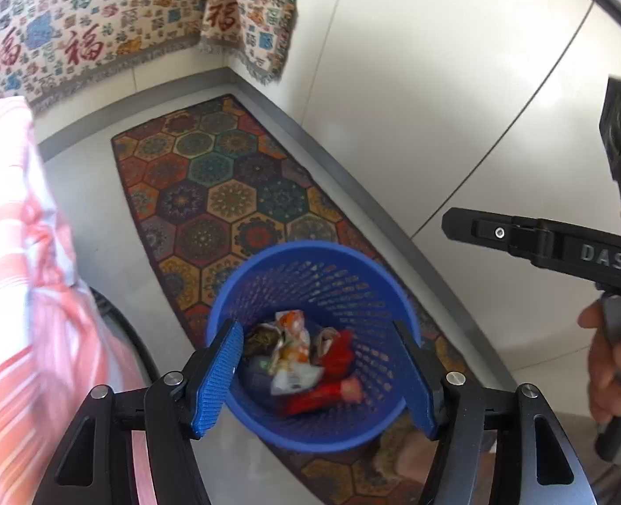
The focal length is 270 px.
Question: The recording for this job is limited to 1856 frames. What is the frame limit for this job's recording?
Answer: 1856 frames

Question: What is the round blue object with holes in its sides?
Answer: It is a plastic basket.

Question: Depth to the red wrapper at (319, 397), please.
Answer: 39.1 cm

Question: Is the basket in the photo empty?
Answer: No, it has items inside.

Question: The hexagon-patterned rug at (227, 192) is it farther from camera than the spot at (425, 72)? Yes or no?
Answer: yes

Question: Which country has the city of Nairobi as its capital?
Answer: Nairobi is the capital of Kenya.

Question: Distance, the red wrapper at (319, 397) to the hexagon-patterned rug at (227, 192)?
Answer: 50.5 cm

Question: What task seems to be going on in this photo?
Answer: Someone seems to be using grippers to handle small packets in a basket, or to move the basket itself.

